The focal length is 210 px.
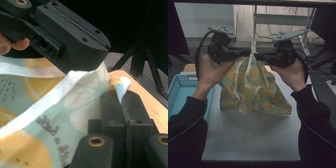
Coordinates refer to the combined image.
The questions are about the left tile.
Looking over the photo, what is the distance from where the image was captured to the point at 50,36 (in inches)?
4.26

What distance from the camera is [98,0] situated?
127.4 centimetres

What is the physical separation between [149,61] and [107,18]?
459 millimetres

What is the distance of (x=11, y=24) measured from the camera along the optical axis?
10.8cm

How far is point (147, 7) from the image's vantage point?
1394 mm

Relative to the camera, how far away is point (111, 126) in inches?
3.04

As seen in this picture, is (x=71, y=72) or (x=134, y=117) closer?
(x=134, y=117)

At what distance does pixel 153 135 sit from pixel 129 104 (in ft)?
0.078

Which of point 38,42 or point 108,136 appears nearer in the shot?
point 108,136

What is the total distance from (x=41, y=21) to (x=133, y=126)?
0.069 metres

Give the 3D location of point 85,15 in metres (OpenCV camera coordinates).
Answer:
(0.012, -0.412, 1.301)

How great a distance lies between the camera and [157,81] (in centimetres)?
155.2

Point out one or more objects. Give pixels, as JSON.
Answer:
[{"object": "cloth", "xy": [6, 139]}]

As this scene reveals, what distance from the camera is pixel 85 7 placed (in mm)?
1266

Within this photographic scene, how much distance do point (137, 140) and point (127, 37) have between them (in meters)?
1.579

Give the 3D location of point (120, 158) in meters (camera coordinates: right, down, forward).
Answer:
(0.014, 0.028, 0.077)

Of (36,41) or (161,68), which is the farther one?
(161,68)

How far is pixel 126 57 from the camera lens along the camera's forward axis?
1606mm
